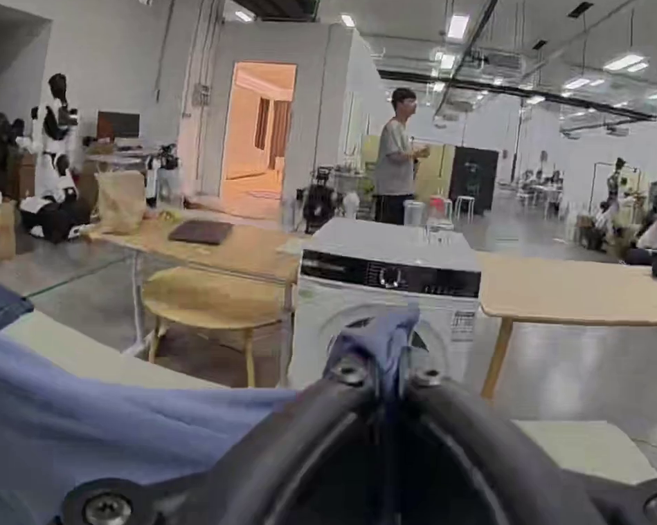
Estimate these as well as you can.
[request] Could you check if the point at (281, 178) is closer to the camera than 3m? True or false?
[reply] False
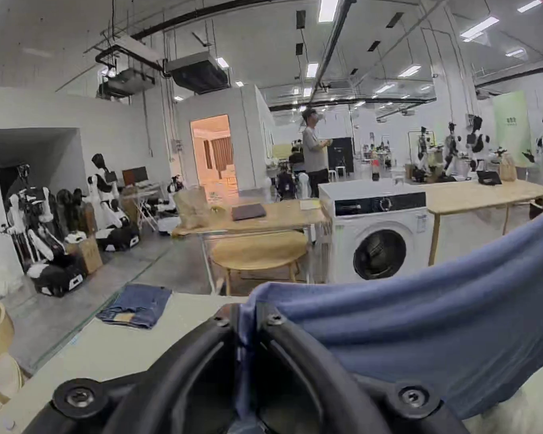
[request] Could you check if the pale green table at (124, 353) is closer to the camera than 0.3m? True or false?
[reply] False
